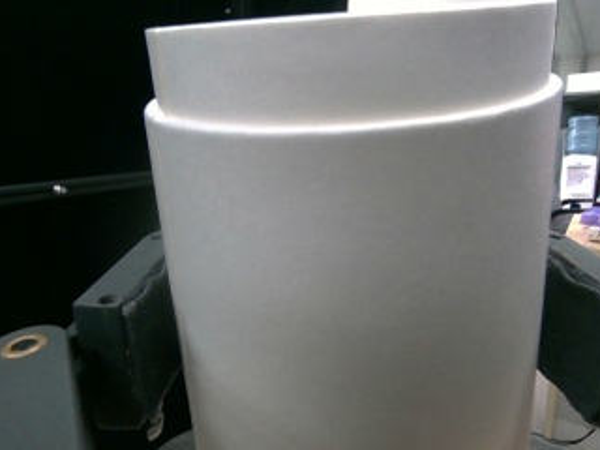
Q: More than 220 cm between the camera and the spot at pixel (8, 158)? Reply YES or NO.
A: NO
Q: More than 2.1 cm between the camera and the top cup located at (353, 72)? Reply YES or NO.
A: YES
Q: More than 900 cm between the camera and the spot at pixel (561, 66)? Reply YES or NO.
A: NO
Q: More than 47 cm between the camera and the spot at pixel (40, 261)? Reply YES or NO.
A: YES
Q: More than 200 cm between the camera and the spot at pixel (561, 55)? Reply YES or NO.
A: YES
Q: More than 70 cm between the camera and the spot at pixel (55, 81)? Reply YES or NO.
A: YES
